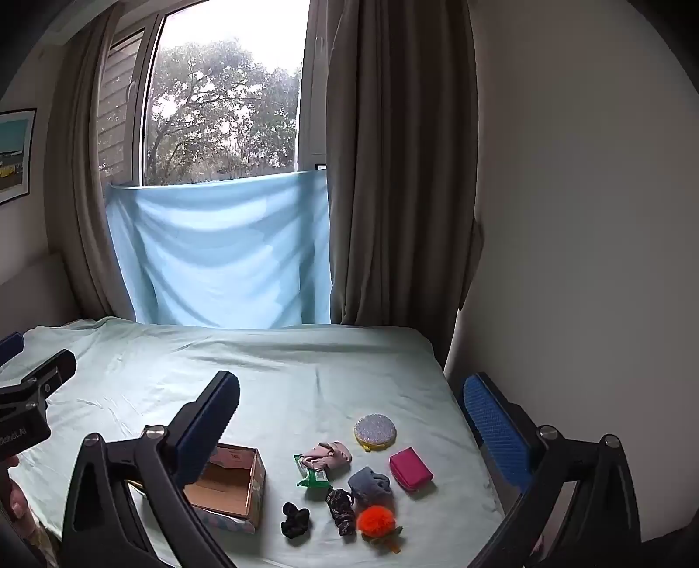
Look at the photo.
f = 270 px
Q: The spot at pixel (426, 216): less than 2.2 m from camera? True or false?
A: true
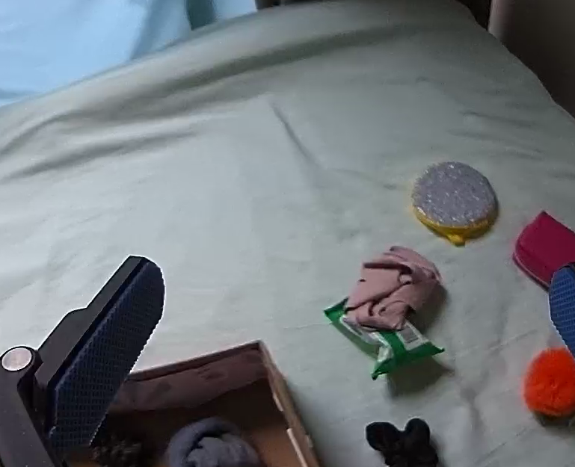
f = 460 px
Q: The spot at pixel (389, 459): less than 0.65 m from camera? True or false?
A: true
